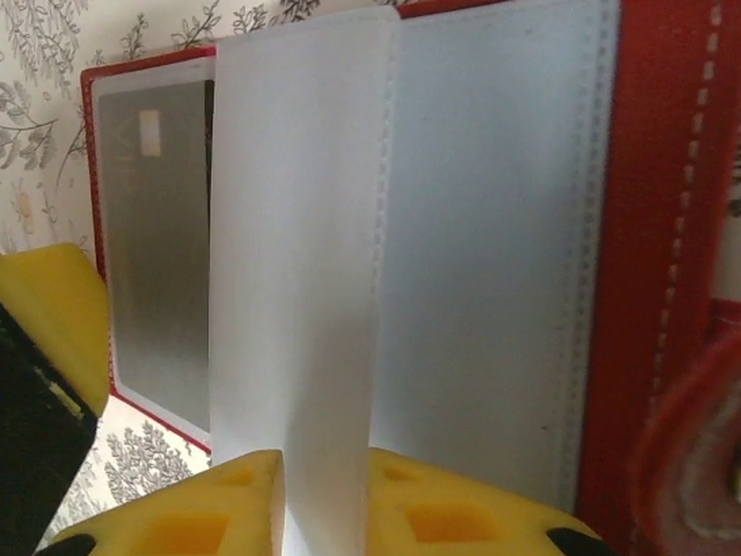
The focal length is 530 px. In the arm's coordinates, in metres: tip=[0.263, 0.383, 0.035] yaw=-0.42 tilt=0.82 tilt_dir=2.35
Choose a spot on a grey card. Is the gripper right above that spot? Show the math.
Grey card: at (160, 258)
Spot straight below the gripper: (335, 462)
Error right in the picture ≈ -0.069 m
Error up in the picture ≈ 0.030 m
Picture right, in the arm's axes = (cos(yaw), sin(yaw)) = (cos(-0.42), sin(-0.42)) = (0.913, -0.408)
Picture up, in the arm's axes = (-sin(yaw), cos(yaw)) = (0.408, 0.913)
Move = error right × picture right + error up × picture up = -0.069 × (0.913, -0.408) + 0.030 × (0.408, 0.913) = (-0.051, 0.056) m
Goal = tip + move = (0.263, 0.383) + (-0.051, 0.056) = (0.212, 0.439) m
Length of the move = √((-0.051)² + 0.056²) = 0.076 m
Lined up (within 0.02 m)? 0.076 ≥ 0.02, so no
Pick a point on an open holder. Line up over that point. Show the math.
Open holder: at (646, 217)
Spot straight below the gripper: (335, 462)
Error right in the picture ≈ 0.044 m
Error up in the picture ≈ 0.045 m
Picture right, in the arm's axes = (cos(yaw), sin(yaw)) = (cos(-0.42), sin(-0.42)) = (0.913, -0.408)
Picture up, in the arm's axes = (-sin(yaw), cos(yaw)) = (0.408, 0.913)
Move = error right × picture right + error up × picture up = 0.044 × (0.913, -0.408) + 0.045 × (0.408, 0.913) = (0.059, 0.023) m
Goal = tip + move = (0.263, 0.383) + (0.059, 0.023) = (0.322, 0.406) m
Length of the move = √(0.059² + 0.023²) = 0.063 m
Lined up to begin with (within 0.02 m)? 0.063 ≥ 0.02, so no
